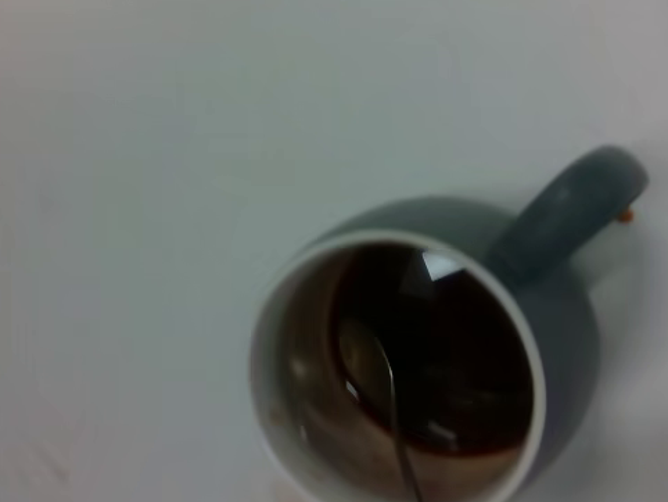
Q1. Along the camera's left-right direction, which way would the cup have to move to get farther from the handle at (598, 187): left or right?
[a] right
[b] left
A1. b

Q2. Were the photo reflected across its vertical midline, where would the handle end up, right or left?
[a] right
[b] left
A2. b

